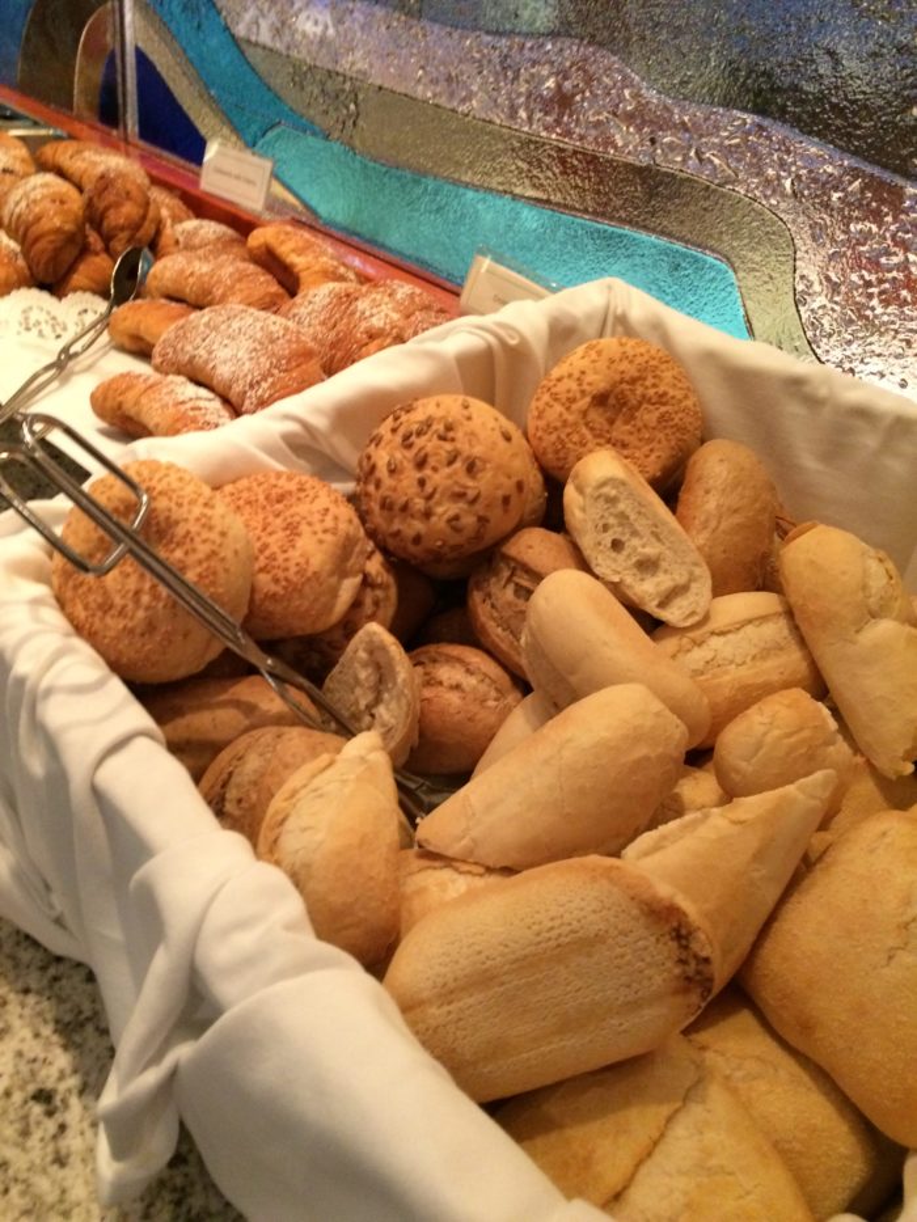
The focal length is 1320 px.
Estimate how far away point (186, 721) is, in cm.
56.8
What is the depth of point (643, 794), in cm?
51.8
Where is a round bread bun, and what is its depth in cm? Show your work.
Pixel: (138, 595)
Edge pixels: (122, 676), (187, 472)
Size in pixels = sqrt((187 - 122)^2 + (676 - 472)^2) = 214 px
True size ≈ 9.0 cm
Depth = focal length * true size / size in pixels = 1320 * 9.0 / 214 = 55.5 cm
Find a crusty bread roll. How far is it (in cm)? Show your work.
Pixel: (549, 975)
Edge pixels: (400, 1006), (709, 941)
Size in pixels = sqrt((709 - 400)^2 + (1006 - 941)^2) = 316 px
True size ≈ 11.0 cm
Depth = focal length * true size / size in pixels = 1320 * 11.0 / 316 = 45.9 cm
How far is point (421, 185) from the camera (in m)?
1.09
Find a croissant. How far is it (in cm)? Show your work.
Pixel: (240, 355)
Edge pixels: (159, 341), (321, 370)
Size in pixels = sqrt((321 - 159)^2 + (370 - 341)^2) = 165 px
True size ≈ 10.3 cm
Depth = focal length * true size / size in pixels = 1320 * 10.3 / 165 = 82.4 cm
